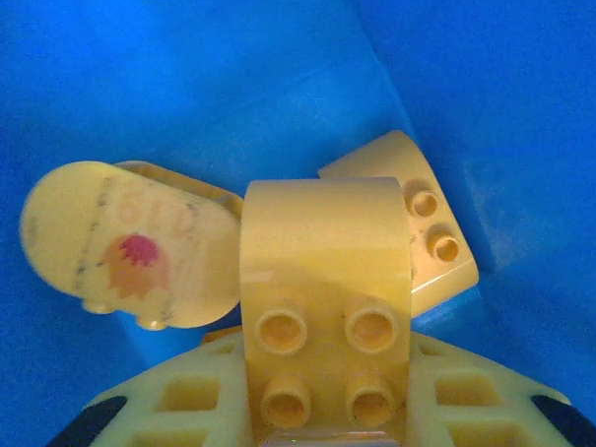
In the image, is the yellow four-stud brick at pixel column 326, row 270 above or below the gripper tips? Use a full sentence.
The yellow four-stud brick at pixel column 326, row 270 appears above the gripper tips in the image.
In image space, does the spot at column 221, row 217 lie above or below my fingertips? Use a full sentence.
In the image, the spot at column 221, row 217 is above the fingertips.
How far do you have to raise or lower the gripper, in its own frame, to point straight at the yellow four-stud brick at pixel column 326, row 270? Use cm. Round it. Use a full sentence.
In the end effector frame, the vertical misalignment between the approach axis and the yellow four-stud brick at pixel column 326, row 270 is 3 centimetres up.
